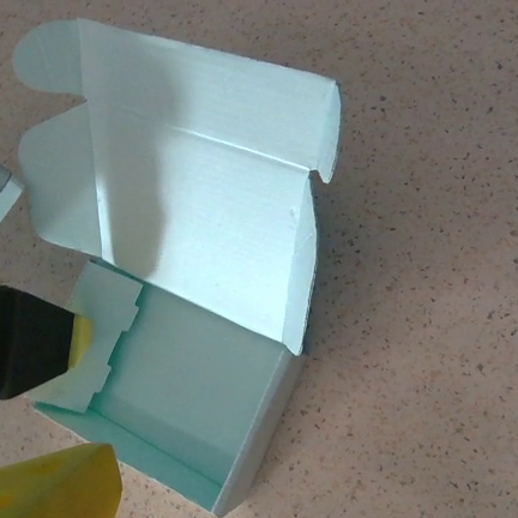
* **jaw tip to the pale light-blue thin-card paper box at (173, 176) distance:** 0.210 m
